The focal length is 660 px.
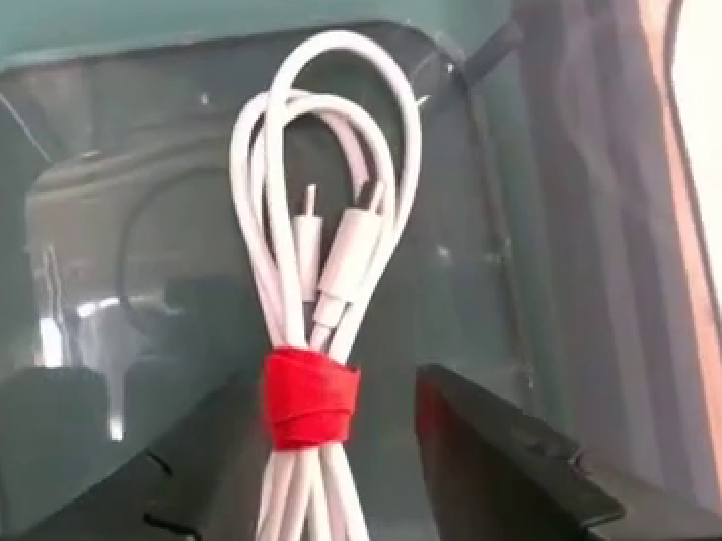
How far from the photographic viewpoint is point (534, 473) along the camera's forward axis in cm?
7.1

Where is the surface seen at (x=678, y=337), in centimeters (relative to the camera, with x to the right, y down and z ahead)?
(6.7, 1.4, 14.6)

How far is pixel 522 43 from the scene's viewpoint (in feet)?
0.517

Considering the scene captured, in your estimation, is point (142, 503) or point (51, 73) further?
point (51, 73)

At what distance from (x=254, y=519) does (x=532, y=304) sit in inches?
3.65

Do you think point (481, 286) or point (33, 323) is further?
point (481, 286)

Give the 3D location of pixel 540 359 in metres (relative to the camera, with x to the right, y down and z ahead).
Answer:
(0.041, 0.021, 0.158)

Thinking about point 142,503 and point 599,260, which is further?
point 599,260

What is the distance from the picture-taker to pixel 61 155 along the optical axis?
137 mm

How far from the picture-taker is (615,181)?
148mm

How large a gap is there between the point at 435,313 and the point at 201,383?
55 mm

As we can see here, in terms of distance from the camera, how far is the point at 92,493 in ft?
0.201

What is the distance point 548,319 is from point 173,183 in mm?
91

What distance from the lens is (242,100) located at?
0.480ft

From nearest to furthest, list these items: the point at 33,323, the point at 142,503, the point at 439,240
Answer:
the point at 142,503, the point at 33,323, the point at 439,240

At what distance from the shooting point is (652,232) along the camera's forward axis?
14.6 cm

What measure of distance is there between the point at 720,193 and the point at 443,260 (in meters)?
0.075

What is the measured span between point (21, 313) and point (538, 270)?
0.116 metres

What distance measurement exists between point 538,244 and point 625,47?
0.045 metres

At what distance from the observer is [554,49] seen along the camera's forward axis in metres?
0.154

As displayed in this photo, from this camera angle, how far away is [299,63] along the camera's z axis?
0.135 meters

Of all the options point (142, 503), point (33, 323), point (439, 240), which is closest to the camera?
point (142, 503)

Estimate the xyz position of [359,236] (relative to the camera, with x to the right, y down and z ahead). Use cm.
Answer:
(0.0, -0.7, 12.8)
